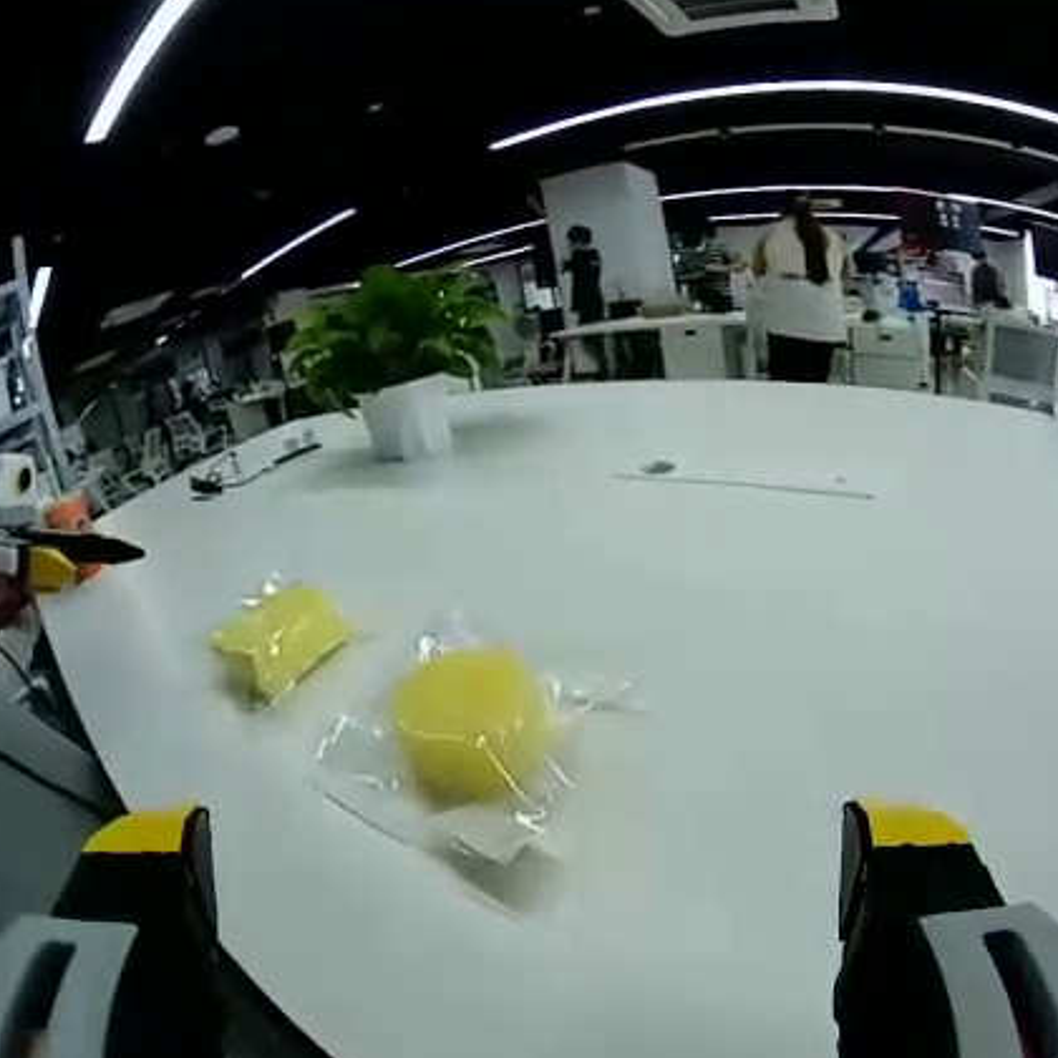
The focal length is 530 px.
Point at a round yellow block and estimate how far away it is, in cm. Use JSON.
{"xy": [469, 721], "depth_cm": 24.3}
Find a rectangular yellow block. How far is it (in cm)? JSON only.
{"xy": [283, 636], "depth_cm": 35.4}
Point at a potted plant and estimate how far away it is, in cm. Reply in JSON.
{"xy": [399, 351], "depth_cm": 76.2}
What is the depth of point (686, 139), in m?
3.526
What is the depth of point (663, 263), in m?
4.631
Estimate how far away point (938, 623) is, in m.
0.288
